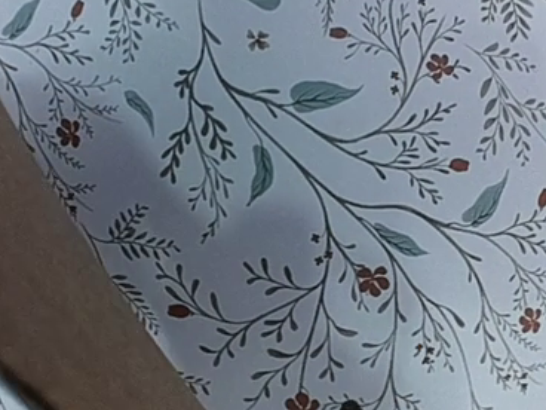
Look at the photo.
1. how far away is the spot at [419, 37] from the camera in this shot
[mm] Reply in plain English.
224 mm from the camera.
2. What's the depth to the spot at [226, 103]? [mm] Reply in plain English.
It's about 230 mm away.
3. At what distance from the camera does the spot at [441, 168] appear? [mm] Reply in plain English.
The camera is 231 mm from the spot at [441, 168].
4. Please report the distance between the lens and the spot at [475, 138]. [mm] Reply in plain English.
The spot at [475, 138] sits about 229 mm away.
